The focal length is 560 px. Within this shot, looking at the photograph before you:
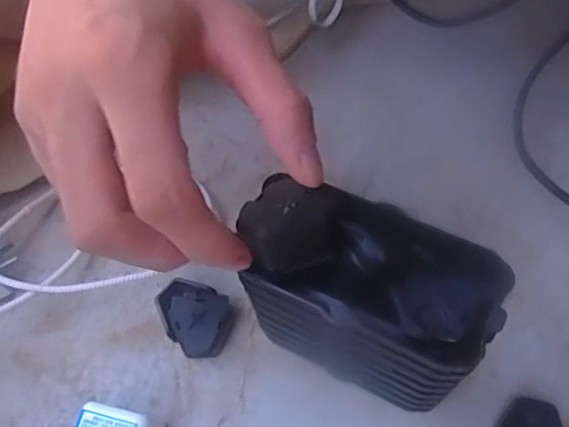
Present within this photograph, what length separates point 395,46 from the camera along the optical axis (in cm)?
44.5

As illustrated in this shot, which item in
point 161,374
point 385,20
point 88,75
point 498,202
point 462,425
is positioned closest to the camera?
point 88,75

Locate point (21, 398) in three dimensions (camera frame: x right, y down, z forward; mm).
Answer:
(-160, 113, 337)

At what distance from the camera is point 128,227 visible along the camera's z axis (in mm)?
182

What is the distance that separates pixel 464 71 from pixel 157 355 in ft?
0.989

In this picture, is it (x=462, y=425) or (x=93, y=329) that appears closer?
(x=462, y=425)

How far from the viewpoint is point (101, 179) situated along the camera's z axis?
0.178 m

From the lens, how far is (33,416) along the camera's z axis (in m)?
0.331

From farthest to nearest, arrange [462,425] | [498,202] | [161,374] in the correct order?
1. [498,202]
2. [161,374]
3. [462,425]

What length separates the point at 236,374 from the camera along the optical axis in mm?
334

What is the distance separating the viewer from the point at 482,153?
396 mm

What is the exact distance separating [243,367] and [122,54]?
0.220 meters

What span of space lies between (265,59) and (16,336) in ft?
0.862

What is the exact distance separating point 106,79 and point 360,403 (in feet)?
0.751

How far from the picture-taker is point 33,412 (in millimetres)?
332

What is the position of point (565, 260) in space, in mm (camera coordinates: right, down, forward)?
(184, 31, 355)

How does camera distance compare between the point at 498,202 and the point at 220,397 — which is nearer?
the point at 220,397

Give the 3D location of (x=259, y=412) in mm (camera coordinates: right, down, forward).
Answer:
(-15, 118, 321)

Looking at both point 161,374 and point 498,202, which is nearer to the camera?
point 161,374

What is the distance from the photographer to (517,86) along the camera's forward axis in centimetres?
40.5

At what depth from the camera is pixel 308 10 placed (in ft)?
1.333

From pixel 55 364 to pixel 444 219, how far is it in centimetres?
26.9

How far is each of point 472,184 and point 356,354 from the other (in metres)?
0.184
